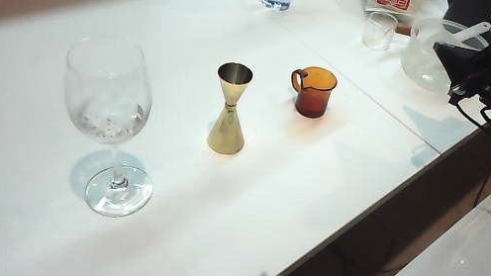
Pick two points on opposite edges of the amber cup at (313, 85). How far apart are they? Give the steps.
Real size ~ 8.0 cm
Edges: (313, 66), (313, 117)
Size in pixels = 117 - 66 = 51 px
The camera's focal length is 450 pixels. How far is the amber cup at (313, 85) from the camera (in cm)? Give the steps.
Depth = focal length * real size / size in pixels = 450 * 8.0 / 51 = 70.6 cm
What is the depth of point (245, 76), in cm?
57.0
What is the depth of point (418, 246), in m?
1.462
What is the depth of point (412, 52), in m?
0.848
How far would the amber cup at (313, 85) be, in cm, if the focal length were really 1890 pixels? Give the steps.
Depth = focal length * real size / size in pixels = 1890 * 8.0 / 51 = 296.5 cm
